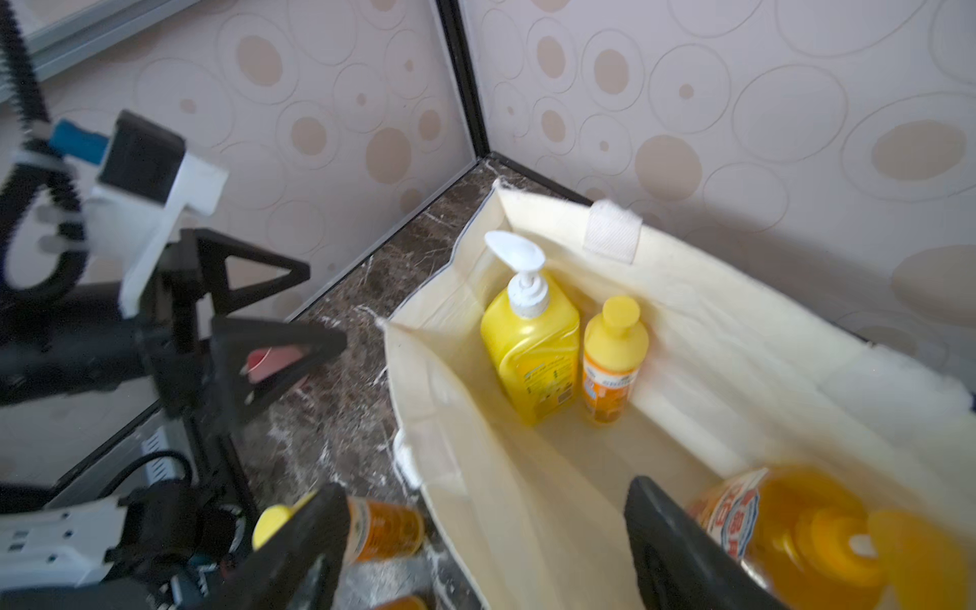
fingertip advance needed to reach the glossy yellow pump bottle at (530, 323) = 19.8 cm
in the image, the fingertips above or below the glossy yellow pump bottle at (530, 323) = below
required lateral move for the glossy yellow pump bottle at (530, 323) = right
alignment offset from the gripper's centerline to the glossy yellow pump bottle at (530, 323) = right: 3.7 cm and down: 6.0 cm
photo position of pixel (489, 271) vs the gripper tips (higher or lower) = higher
